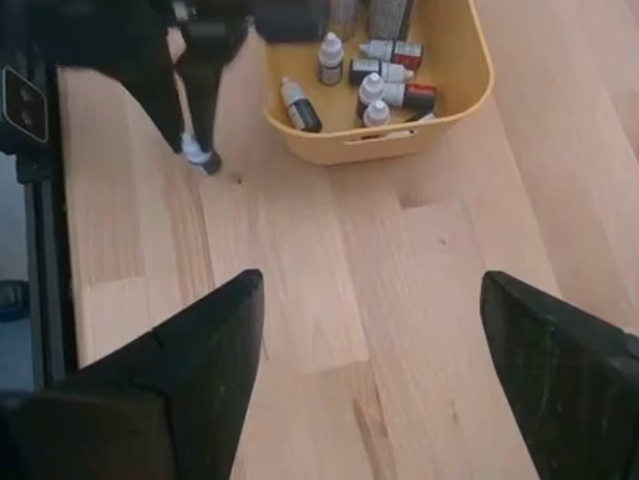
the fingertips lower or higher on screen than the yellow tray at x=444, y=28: lower
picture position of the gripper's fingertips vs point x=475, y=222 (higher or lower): lower
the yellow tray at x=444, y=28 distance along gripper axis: 27 centimetres
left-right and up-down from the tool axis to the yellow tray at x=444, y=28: right by 7 centimetres, up by 6 centimetres
